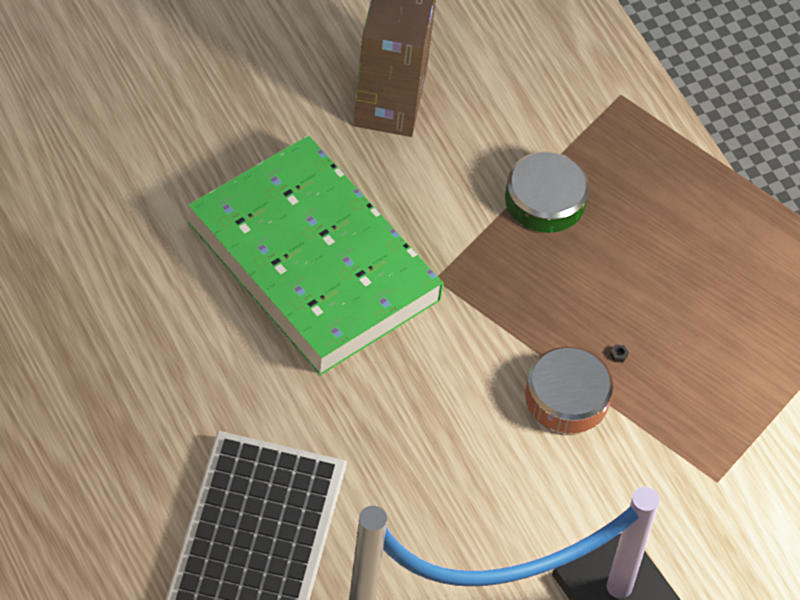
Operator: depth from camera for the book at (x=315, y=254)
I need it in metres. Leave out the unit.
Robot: 2.84
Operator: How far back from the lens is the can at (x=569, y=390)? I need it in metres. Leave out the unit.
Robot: 2.77
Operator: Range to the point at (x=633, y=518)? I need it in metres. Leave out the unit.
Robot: 2.54
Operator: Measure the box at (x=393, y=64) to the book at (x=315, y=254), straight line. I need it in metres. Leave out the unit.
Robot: 0.21
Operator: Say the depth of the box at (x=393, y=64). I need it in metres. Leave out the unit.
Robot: 2.88
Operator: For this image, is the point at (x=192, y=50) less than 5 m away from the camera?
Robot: yep
